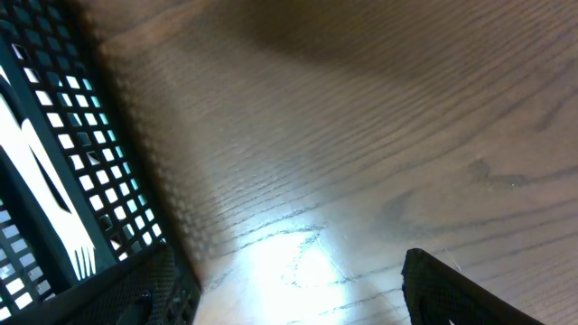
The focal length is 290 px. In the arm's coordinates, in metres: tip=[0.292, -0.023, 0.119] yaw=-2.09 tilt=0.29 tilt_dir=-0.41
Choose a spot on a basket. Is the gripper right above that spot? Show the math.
Basket: at (54, 135)
Going straight down, the gripper lands at: (292, 182)
Offset right in the picture ≈ -0.113 m
Offset up in the picture ≈ 0.039 m
Picture right, in the arm's axes = (cos(yaw), sin(yaw)) = (cos(-2.09), sin(-2.09)) = (-0.496, -0.868)
Picture up, in the arm's axes = (-sin(yaw), cos(yaw)) = (0.868, -0.496)
Move = offset right * picture right + offset up * picture up = -0.113 * (-0.496, -0.868) + 0.039 * (0.868, -0.496) = (0.090, 0.079) m
Goal = tip + move = (0.292, -0.023) + (0.090, 0.079) = (0.382, 0.056) m
Length of the move = sqrt(0.090^2 + 0.079^2) = 0.120 m
Lined up (within 0.02 m)? 0.120 >= 0.02, so no
